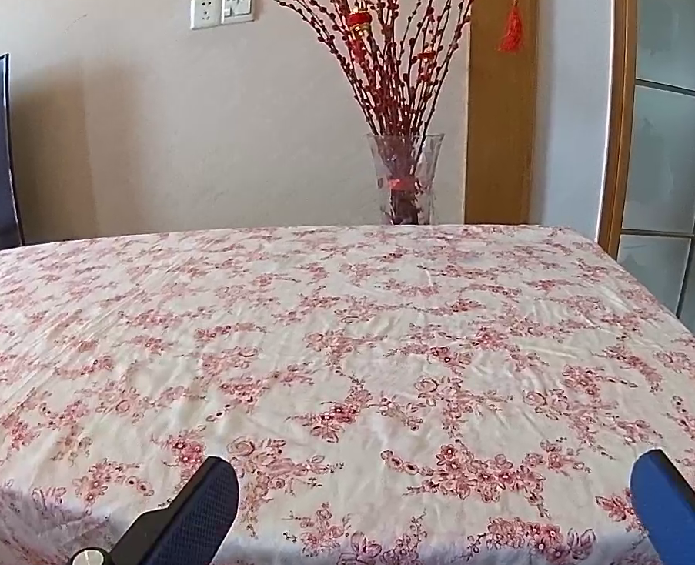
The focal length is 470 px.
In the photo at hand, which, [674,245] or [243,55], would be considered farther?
[674,245]

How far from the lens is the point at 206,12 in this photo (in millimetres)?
1029

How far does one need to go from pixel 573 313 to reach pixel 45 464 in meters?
0.474

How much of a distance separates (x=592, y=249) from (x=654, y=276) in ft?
3.583

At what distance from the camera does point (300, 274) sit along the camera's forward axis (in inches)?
22.10

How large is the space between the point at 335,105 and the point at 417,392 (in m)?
0.923

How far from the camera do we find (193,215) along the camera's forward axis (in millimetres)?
1234

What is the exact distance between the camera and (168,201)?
1.226 metres

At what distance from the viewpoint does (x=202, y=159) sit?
46.28 inches

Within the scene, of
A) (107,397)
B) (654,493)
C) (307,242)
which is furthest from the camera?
(307,242)

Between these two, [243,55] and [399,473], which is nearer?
[399,473]

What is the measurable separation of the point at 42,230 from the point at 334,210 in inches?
38.01

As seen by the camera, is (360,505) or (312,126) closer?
(360,505)

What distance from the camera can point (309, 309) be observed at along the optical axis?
0.467 m

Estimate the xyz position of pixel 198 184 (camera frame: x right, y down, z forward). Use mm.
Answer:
(-399, -260, 1201)

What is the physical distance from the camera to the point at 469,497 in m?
0.229

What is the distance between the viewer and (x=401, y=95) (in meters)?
0.751

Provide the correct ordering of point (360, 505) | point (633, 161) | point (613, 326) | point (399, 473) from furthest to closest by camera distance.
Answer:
point (633, 161)
point (613, 326)
point (399, 473)
point (360, 505)

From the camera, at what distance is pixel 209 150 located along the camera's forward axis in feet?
3.823

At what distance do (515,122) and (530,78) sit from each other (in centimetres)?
11.8

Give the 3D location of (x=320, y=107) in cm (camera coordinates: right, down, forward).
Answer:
(-7.7, -42.3, 110.0)

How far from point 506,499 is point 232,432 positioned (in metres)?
0.176

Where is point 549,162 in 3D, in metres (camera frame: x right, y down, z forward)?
(0.487, -0.308, 1.071)
